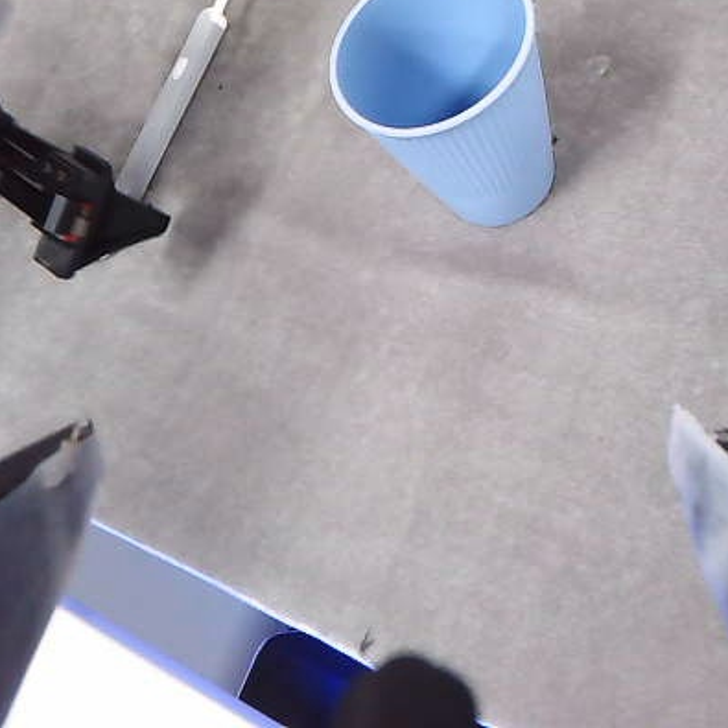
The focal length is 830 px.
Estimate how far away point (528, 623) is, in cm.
33.0
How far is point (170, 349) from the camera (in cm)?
44.3
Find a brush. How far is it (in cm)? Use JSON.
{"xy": [185, 94], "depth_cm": 50.9}
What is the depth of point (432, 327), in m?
0.394
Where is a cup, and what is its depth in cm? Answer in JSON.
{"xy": [454, 94], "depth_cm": 40.0}
